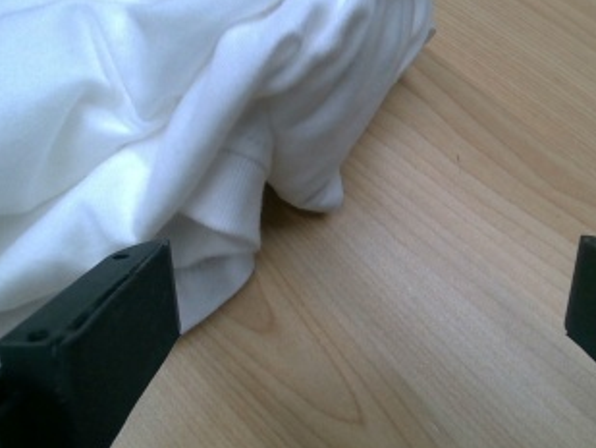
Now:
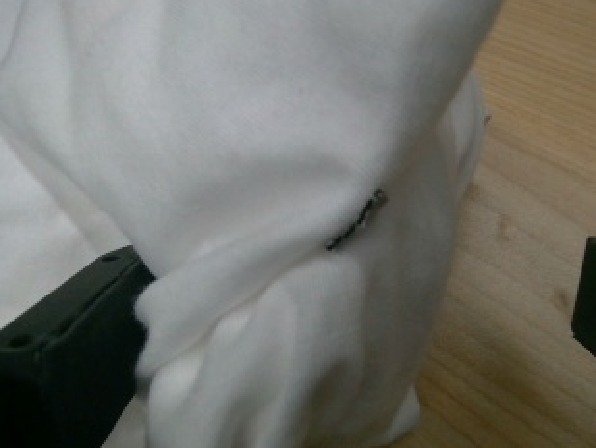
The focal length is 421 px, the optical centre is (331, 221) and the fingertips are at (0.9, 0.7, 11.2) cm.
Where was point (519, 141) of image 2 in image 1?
[448, 65]
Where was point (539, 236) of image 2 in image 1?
[461, 133]
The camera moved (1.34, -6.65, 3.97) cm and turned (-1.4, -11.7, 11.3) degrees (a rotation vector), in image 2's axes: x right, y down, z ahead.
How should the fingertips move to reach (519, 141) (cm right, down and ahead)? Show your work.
In image 1: (448, 65)
Lens distortion: small
With the camera's turn undone = (448, 65) rotated by (1.4, 11.7, -11.3) degrees = (511, 10)
Parallax in y = 10 - 141 = -131 px
Pixels from centre = 10 - 221 = -211 px
Depth = (focal length * move down - pixels from centre * move ahead) / parallax = (421 * (-6.65) - (-211) * 3.97) / (-131) = (-2799.65 - (-837.67)) / (-131) = -1961.98 / (-131) = 15.0 cm
Right of the camera = (x - centre x) * depth / focal length = (519 - 331) * 15.0 / 421 = 6.7 cm
Down from the camera = (y - centre y) * depth / focal length = (141 - 221) * 15.0 / 421 = -2.9 cm
Offset = (right, down, depth) - fingertips = (6.7, -2.9, 15.0) - (0.9, 0.7, 11.2) = (5.8, -3.6, 3.8) cm
If I closed now, would that point be between the fingertips? no
